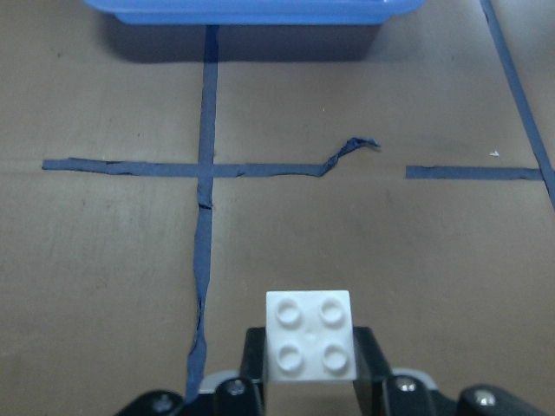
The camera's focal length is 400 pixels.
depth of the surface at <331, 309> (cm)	15
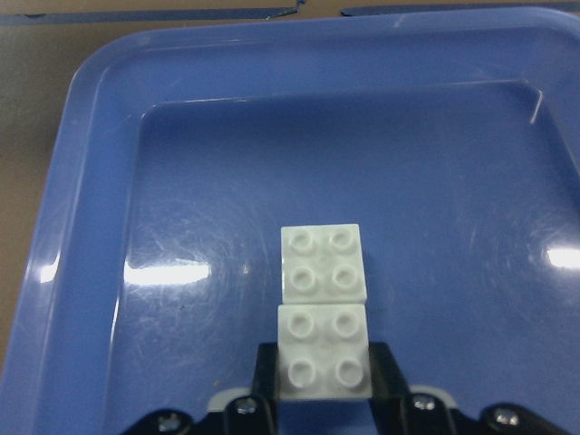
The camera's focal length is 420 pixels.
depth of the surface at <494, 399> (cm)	16
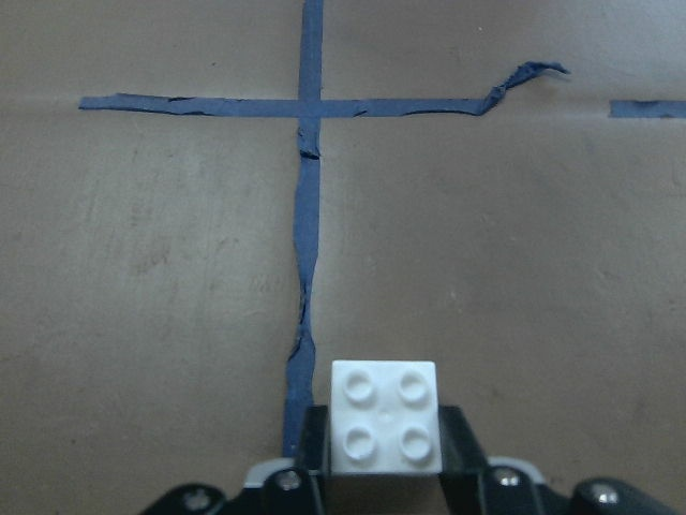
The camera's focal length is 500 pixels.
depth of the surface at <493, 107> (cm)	22
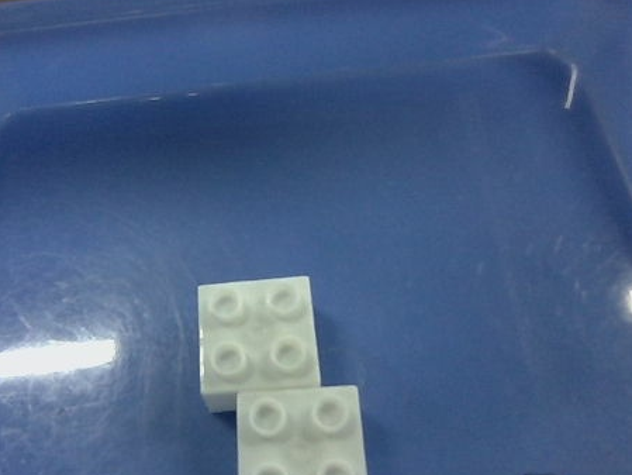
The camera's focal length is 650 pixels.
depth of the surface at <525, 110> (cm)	24
